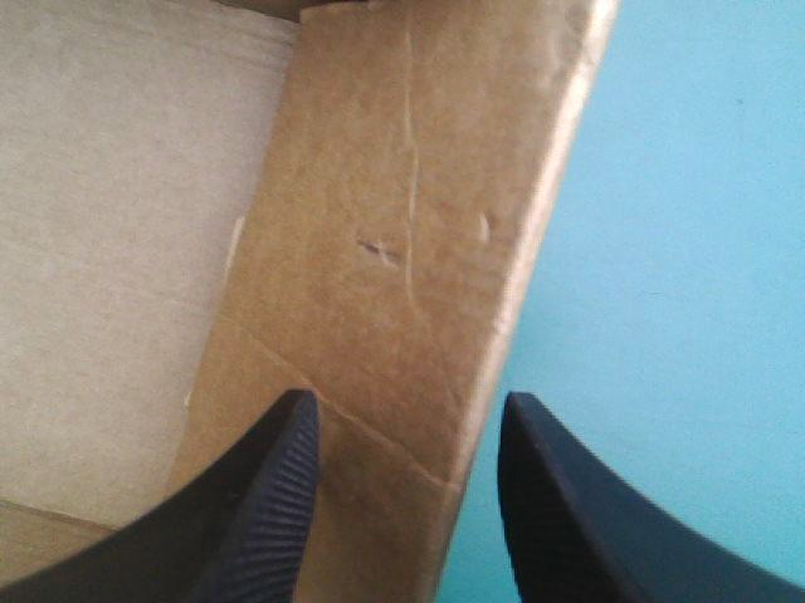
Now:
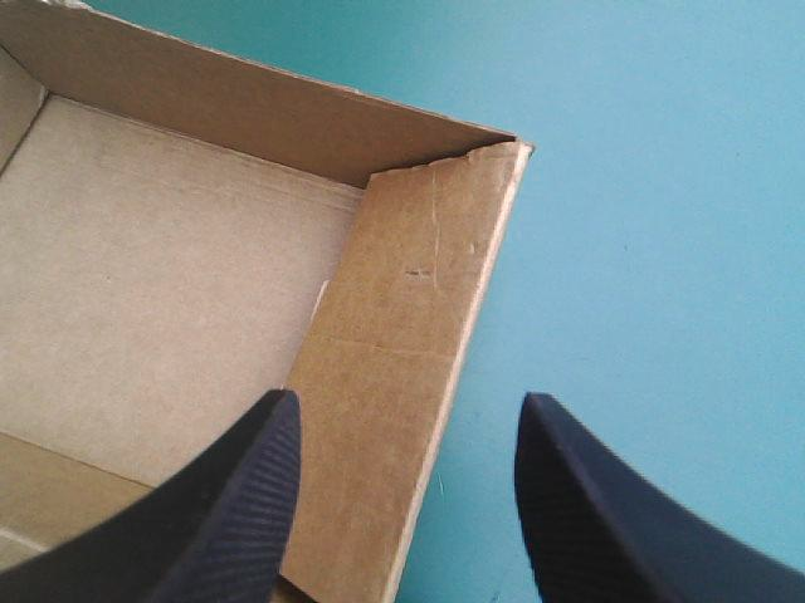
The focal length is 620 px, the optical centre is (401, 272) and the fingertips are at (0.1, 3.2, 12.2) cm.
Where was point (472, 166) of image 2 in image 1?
[486, 10]
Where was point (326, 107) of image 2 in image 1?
out of view
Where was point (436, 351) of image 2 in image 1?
[411, 452]
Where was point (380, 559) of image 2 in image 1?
out of view
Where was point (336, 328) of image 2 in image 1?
[255, 317]
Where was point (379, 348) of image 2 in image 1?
[314, 389]
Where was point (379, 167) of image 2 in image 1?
[315, 0]
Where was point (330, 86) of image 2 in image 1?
out of view
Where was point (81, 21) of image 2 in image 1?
out of view
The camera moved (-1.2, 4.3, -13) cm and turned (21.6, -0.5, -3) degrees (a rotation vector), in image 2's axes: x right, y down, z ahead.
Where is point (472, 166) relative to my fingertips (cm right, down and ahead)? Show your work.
Same point in image 1: (486, 10)
Lens distortion: small
Without the rotation = (486, 10) rotated by (-21.6, 0.5, 3) degrees = (491, 262)
Disparity in y = 262 - 166 = 96 px
Pixels from centre = 262 - 272 = -10 px
Depth = (focal length · move down - pixels from centre · move ahead) / disparity = (620 · 4.3 - (-10) · (-13)) / 96 = (2666 - 130) / 96 = 2536 / 96 = 26.4 cm
Right of the camera = (x - centre x) · depth / focal length = (472 - 401) · 26.4 / 620 = 3.0 cm
Down from the camera = (y - centre y) · depth / focal length = (166 - 272) · 26.4 / 620 = -4.5 cm
Offset = (right, down, depth) - fingertips = (3.0, -4.5, 26.4) - (0.1, 3.2, 12.2) = (2.9, -7.7, 14.2) cm
Would closing now pinch that exact spot? no
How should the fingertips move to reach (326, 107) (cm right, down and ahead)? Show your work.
Same point in image 1: out of view, so can't triangulate
Depth ≈ 26.8 cm
Right of the camera = (x - centre x) · depth / focal length = (326 - 401) · 26.8 / 620 = -3.2 cm
Down from the camera = (y - centre y) · depth / focal length = (107 - 272) · 26.8 / 620 = -7.1 cm
Offset = (right, down, depth) - fingertips = (-3.2, -7.1, 26.8) - (0.1, 3.2, 12.2) = (-3.3, -10.3, 14.6) cm
Would closing now pinch that exact spot? no
